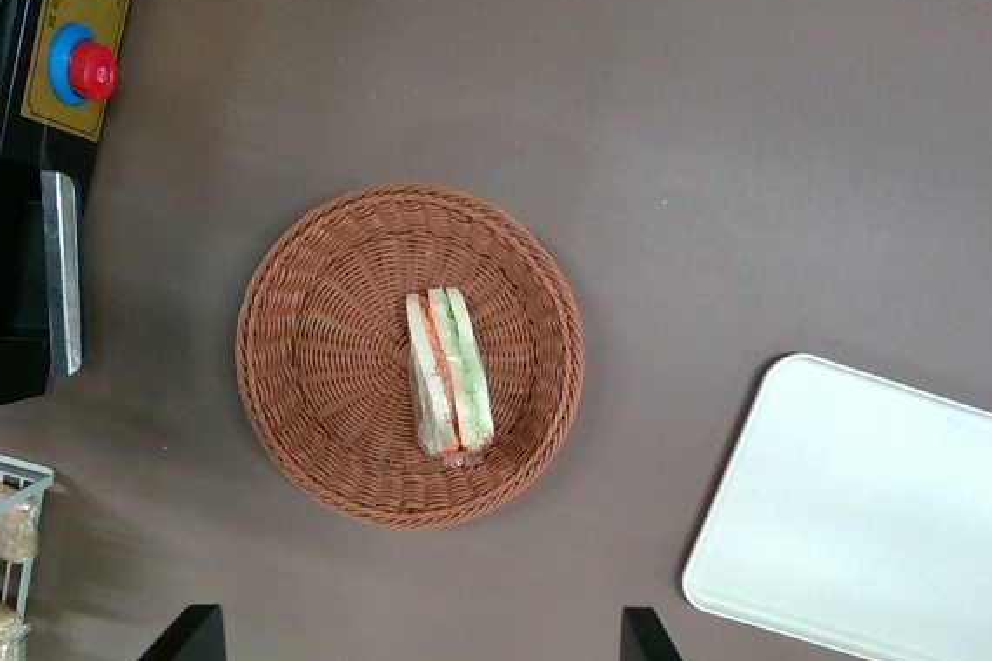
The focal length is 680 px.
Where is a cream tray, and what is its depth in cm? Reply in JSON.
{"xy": [865, 515], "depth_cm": 64.0}
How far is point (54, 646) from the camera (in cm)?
69.9
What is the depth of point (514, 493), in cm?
58.7
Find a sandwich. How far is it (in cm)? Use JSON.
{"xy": [448, 373], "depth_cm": 52.8}
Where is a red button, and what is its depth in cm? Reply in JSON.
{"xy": [80, 63], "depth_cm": 49.2}
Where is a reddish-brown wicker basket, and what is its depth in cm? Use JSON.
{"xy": [326, 355], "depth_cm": 61.2}
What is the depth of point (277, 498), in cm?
65.8
